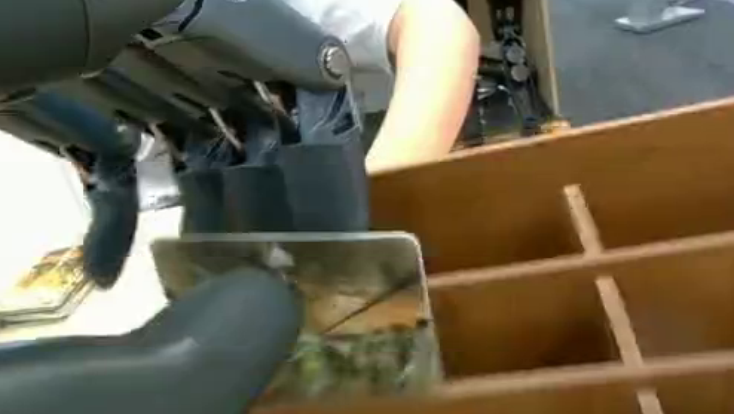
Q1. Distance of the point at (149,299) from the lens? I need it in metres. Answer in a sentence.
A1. The camera is separated from the point at (149,299) by 0.386 metres.

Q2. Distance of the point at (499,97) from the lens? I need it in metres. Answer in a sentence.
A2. The camera is separated from the point at (499,97) by 1.874 metres.

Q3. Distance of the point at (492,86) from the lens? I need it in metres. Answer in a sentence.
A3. The camera is separated from the point at (492,86) by 1.853 metres.

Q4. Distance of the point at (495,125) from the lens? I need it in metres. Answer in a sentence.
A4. The camera is separated from the point at (495,125) by 1.836 metres.

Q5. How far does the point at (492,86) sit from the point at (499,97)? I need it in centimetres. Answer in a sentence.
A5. Taking depth into account, the point at (499,97) and the point at (492,86) are 4.1 centimetres apart.

